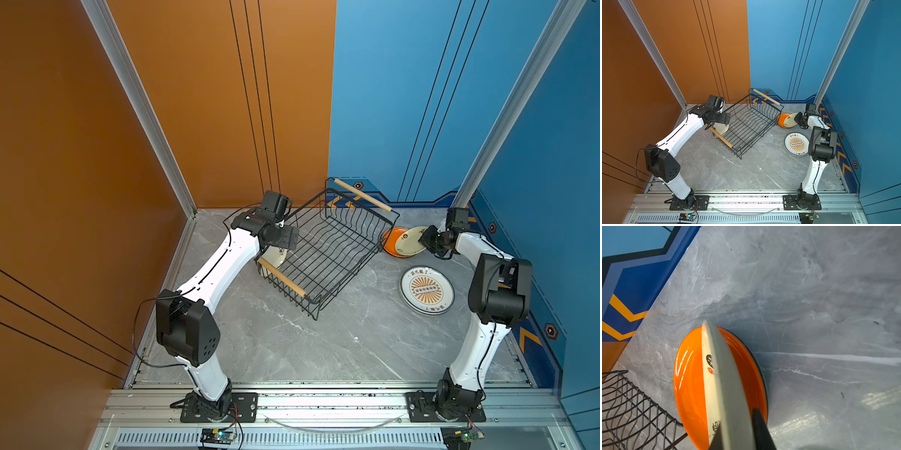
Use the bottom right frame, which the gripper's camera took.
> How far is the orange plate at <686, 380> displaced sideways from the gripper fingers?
Left 0.081 metres
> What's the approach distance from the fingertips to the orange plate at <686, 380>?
0.084 metres
